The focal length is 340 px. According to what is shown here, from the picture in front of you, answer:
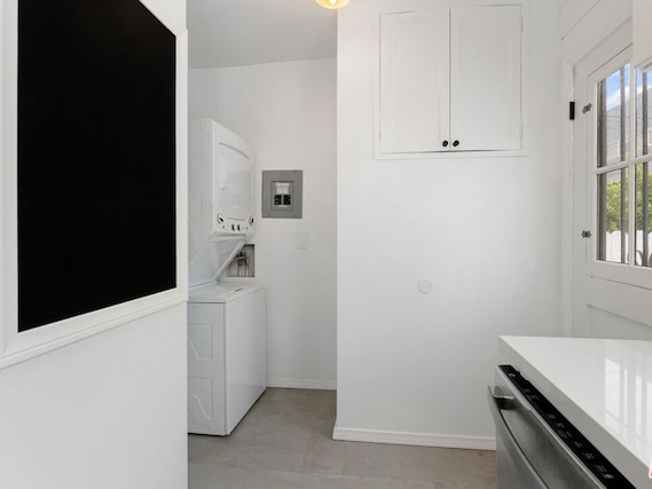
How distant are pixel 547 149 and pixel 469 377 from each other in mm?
1382

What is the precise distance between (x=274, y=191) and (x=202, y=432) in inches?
70.3

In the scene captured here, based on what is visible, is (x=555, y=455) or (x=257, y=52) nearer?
(x=555, y=455)

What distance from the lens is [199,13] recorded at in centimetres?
223

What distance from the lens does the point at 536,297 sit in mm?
1932

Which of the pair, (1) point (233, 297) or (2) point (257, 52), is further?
(2) point (257, 52)

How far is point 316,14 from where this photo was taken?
7.27 ft

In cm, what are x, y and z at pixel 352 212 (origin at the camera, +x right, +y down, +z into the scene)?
(16, -20, 209)

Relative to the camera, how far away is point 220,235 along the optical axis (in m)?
2.32

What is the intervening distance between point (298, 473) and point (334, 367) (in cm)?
106

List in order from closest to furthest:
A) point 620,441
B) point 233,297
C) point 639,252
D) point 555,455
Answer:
point 620,441 < point 555,455 < point 639,252 < point 233,297

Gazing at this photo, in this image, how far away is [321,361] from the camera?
2.84 meters

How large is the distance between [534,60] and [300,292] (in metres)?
2.21

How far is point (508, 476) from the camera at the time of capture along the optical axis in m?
0.88

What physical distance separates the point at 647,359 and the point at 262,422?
7.01 feet

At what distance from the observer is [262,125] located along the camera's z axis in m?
2.89

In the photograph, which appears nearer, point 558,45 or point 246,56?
point 558,45

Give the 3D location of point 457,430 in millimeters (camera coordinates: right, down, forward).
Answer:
(777, 1093, 1997)

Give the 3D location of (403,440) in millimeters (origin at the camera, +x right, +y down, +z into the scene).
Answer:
(465, 1166, 2029)

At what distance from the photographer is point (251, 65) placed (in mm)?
2882

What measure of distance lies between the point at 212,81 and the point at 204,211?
1.42 metres

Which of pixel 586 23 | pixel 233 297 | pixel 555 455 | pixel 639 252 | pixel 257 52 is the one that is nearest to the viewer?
pixel 555 455

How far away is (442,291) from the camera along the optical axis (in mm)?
2008
